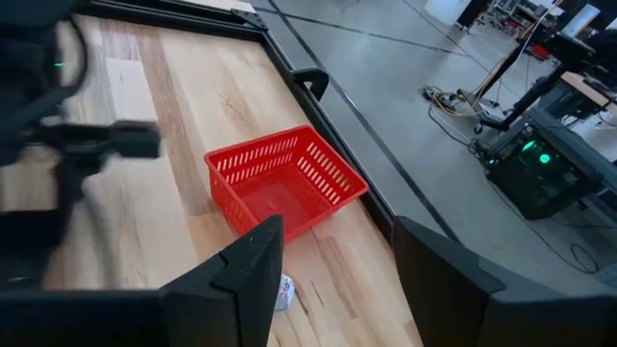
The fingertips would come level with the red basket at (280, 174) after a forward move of 27.8 centimeters.
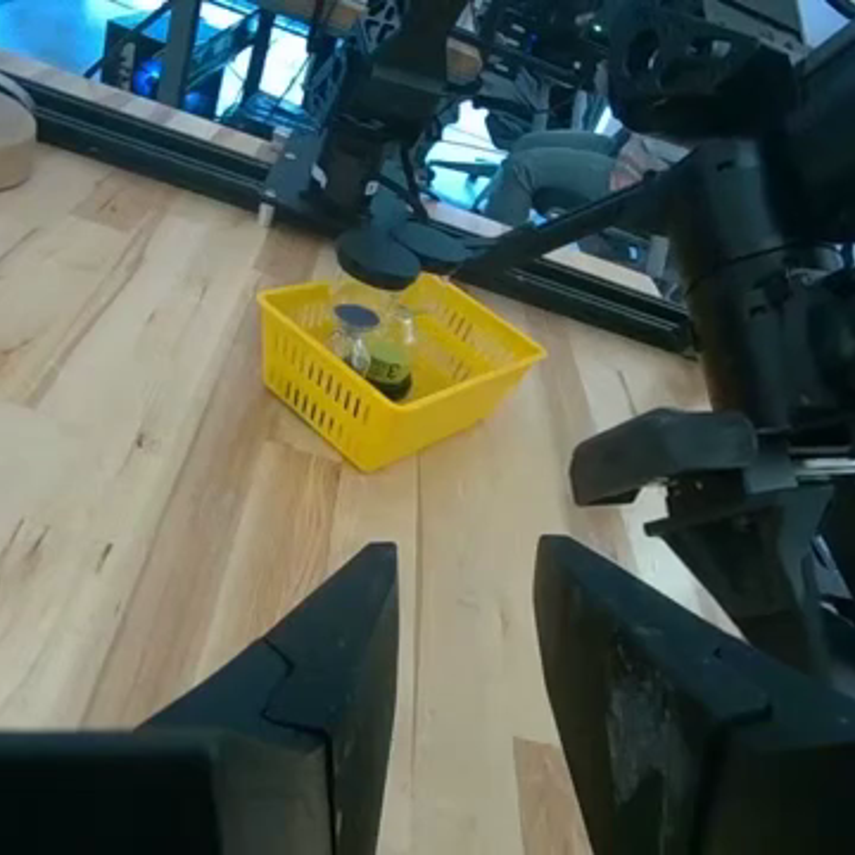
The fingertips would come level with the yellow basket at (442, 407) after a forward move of 29.7 centimeters.
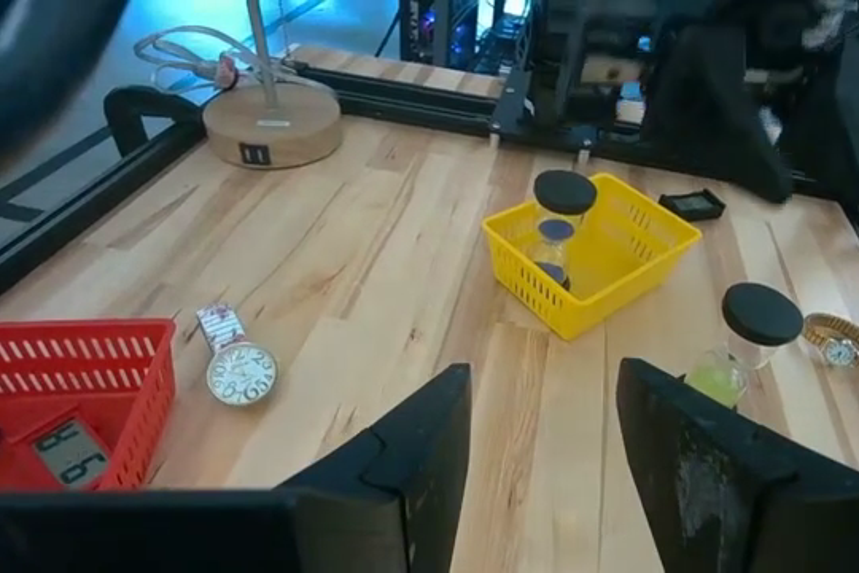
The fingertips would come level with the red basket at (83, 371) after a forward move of 17.8 centimeters.
